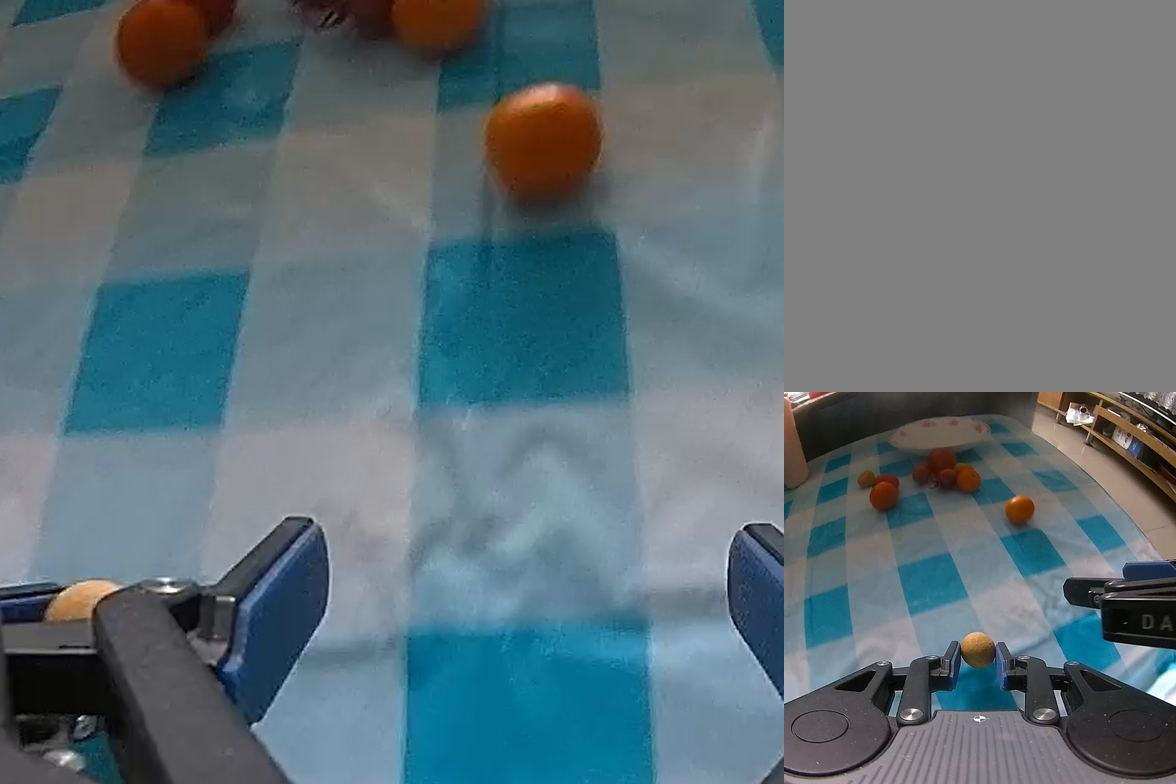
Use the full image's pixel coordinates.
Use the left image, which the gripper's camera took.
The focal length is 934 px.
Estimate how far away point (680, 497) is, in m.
0.22
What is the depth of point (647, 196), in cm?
27.1
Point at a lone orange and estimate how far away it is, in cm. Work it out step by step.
Position in the image: (541, 140)
Edge pixels: (542, 84), (542, 206)
Size in the image = 206 - 84 = 122 px
Physical size ~ 3.6 cm
Distance from the camera = focal length * physical size / size in the image = 934 * 3.6 / 122 = 27.6 cm
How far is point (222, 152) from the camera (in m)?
0.31
